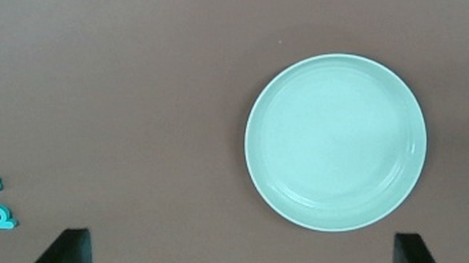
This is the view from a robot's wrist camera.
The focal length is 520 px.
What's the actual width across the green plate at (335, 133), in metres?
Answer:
0.197 metres.
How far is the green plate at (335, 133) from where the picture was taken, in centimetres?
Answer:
57.5 centimetres.
